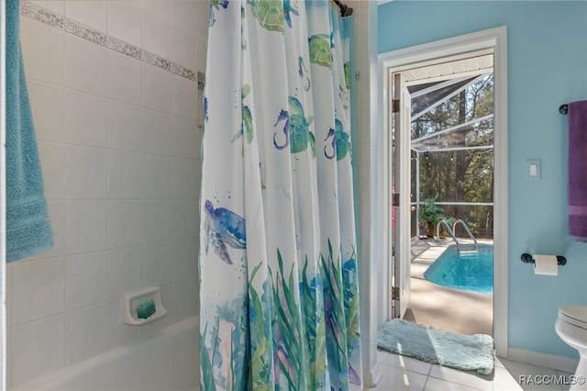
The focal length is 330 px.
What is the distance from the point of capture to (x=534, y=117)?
2.04m

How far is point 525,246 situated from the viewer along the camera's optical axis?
6.80 ft

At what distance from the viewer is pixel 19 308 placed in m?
1.09

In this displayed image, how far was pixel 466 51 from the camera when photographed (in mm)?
2330

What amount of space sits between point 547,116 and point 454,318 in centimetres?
177

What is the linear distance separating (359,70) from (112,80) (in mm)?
1242

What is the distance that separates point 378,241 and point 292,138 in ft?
3.94

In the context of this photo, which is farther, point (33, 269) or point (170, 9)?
point (170, 9)

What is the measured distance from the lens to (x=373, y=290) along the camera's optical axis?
1.87m

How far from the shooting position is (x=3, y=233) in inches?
10.4

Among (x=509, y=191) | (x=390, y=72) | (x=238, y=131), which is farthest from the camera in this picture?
(x=390, y=72)

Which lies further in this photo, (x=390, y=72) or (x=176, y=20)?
(x=390, y=72)

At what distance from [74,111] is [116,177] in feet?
0.96

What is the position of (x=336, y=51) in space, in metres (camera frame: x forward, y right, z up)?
(1.55, 0.20, 0.68)

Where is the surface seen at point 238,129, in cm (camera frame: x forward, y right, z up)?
(95, -16, 19)

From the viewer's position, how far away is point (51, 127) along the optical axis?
1.17 m

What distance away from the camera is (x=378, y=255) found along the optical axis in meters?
2.05

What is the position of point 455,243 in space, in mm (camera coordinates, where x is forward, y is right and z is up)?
(6086, 3026, -900)

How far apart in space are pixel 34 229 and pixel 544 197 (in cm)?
255

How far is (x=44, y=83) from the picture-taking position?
1.15 m

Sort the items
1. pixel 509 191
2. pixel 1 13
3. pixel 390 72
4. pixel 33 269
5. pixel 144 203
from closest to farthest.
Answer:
pixel 1 13 < pixel 33 269 < pixel 144 203 < pixel 509 191 < pixel 390 72

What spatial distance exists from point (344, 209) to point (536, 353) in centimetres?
168

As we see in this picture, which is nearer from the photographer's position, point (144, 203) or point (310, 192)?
point (310, 192)
